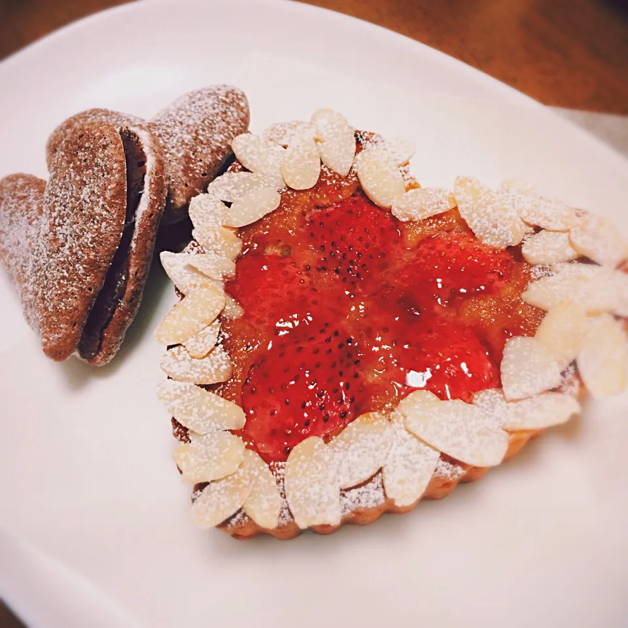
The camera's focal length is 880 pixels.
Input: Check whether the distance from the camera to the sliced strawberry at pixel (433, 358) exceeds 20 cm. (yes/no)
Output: No.
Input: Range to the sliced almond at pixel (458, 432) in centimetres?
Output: 15.5 cm.
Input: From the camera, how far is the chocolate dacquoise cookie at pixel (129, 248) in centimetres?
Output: 17.7 cm.
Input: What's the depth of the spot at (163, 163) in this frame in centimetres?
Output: 18.1 cm.
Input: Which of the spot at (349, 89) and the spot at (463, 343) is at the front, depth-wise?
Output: The spot at (463, 343).
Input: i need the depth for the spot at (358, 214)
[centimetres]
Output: 17.3 cm.
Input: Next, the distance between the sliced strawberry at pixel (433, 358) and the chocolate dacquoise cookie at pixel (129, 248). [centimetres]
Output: 6.5 cm.
